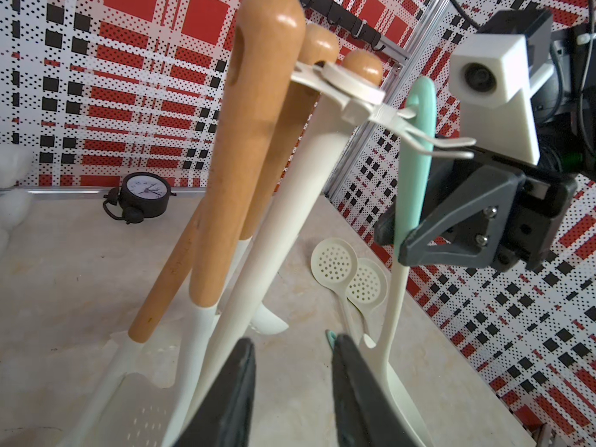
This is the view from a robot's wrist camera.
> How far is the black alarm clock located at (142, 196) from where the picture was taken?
549 millimeters
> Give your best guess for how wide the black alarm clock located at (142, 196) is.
112 millimeters
